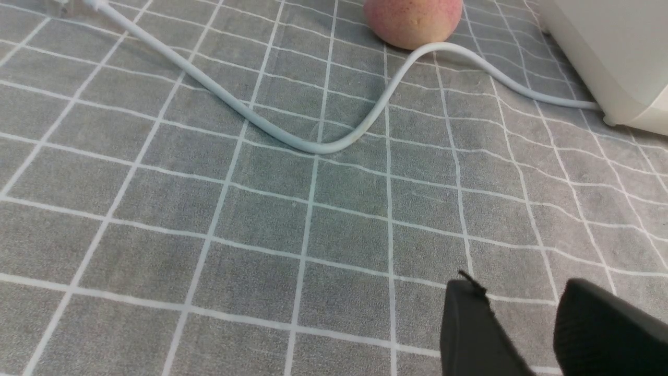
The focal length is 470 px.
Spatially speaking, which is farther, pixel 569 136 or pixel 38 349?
pixel 569 136

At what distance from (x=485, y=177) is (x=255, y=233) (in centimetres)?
17.1

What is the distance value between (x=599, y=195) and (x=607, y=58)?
0.145 m

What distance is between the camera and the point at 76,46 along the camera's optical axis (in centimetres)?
29.2

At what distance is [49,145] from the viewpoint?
23.6 cm

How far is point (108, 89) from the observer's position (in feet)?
0.908

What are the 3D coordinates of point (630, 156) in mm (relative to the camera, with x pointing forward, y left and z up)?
(410, -253, 32)

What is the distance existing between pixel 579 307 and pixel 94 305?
0.176 meters

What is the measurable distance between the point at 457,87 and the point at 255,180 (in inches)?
8.38

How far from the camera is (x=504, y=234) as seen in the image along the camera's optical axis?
29.7 centimetres

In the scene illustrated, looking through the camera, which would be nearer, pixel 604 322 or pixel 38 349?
pixel 604 322

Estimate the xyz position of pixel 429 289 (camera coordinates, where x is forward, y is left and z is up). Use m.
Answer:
(0.259, -0.051, -0.053)

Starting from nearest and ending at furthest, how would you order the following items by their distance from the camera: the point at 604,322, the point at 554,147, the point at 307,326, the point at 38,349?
the point at 604,322 < the point at 38,349 < the point at 307,326 < the point at 554,147

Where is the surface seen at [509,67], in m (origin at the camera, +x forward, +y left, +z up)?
(0.451, -0.164, 0.120)

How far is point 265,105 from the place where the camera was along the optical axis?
0.315 meters

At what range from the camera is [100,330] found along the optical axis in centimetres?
18.6

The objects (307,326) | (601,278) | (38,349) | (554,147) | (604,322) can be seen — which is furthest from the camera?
(554,147)

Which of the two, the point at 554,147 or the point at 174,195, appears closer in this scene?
the point at 174,195

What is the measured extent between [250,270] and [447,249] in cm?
12.0

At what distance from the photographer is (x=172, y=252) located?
0.721 feet

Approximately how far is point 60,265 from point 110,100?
0.112m

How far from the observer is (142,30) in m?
0.315

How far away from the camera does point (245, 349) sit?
201 millimetres
